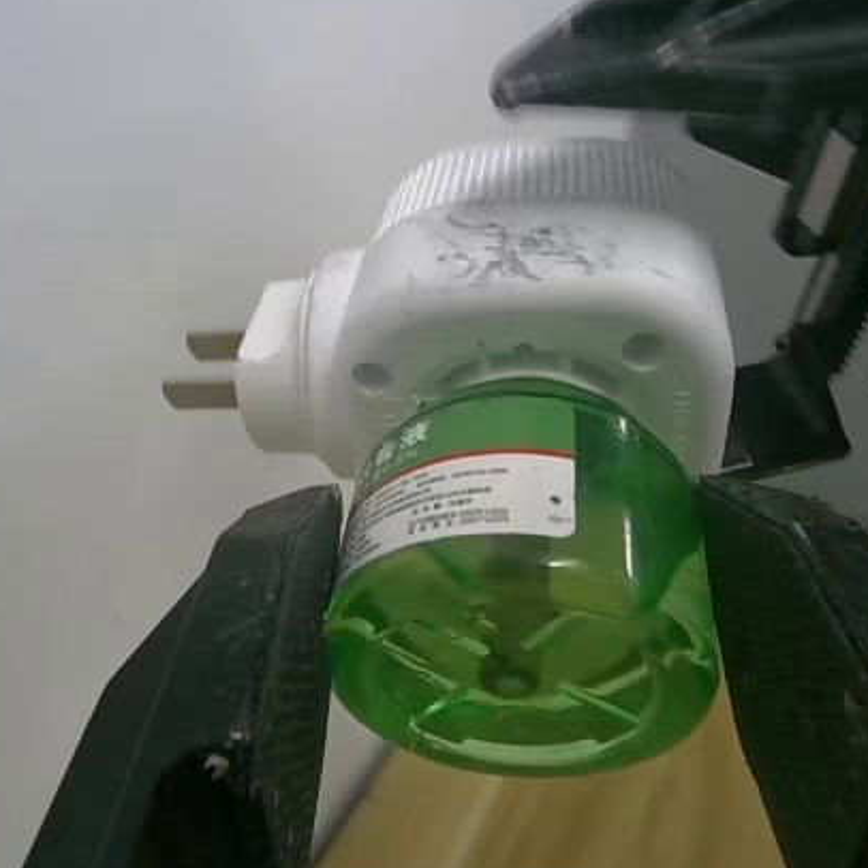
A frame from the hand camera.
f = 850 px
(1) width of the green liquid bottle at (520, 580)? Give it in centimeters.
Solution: About 3.9 centimeters
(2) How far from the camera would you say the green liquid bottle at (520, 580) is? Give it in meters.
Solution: About 0.078 meters
